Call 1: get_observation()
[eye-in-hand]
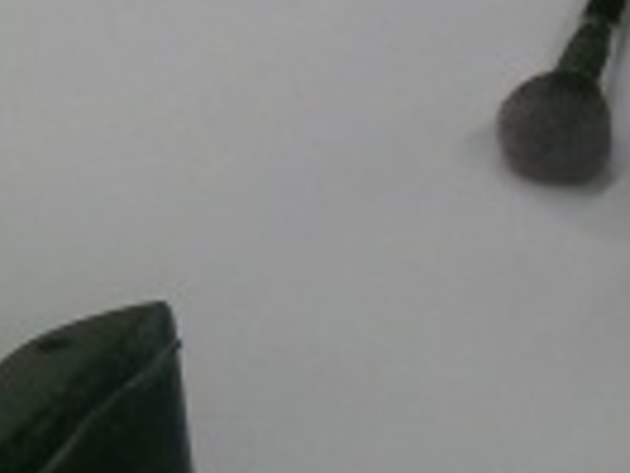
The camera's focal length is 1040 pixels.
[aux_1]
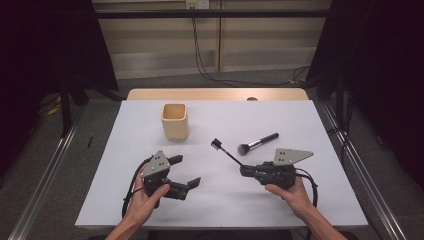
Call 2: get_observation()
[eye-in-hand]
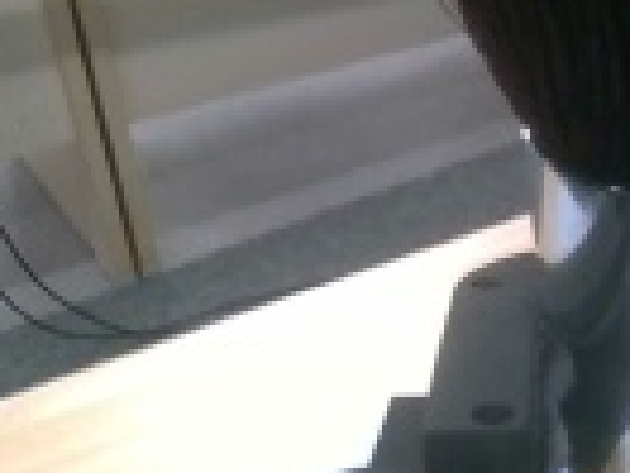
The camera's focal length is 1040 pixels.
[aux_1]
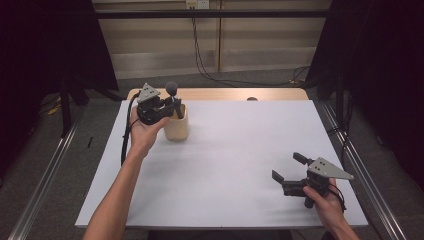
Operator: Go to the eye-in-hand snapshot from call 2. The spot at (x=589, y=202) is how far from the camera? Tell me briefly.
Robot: About 3.0 inches from the camera.
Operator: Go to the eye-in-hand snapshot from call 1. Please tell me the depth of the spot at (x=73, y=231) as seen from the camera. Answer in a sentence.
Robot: The spot at (x=73, y=231) sits about 11.4 inches away.
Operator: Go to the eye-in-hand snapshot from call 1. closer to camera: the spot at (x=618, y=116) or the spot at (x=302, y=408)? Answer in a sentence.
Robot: Pretty sure it's the spot at (x=302, y=408).
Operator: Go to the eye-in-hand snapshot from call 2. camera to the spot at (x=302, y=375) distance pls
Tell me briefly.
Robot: Close to 15.9 inches.
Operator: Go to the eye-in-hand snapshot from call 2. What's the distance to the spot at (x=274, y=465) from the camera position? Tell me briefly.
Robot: About 13.4 inches from the camera.
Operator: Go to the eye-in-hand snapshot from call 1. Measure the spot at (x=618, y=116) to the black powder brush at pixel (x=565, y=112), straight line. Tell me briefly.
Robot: ~2.0 inches
